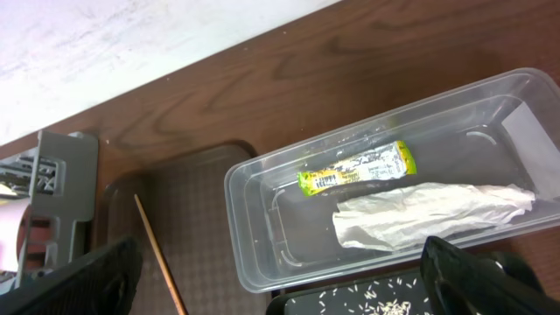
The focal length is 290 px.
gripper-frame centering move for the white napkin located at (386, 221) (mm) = 121 right, 129 down
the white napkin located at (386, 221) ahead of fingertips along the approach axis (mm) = 189
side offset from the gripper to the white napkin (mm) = 121 right
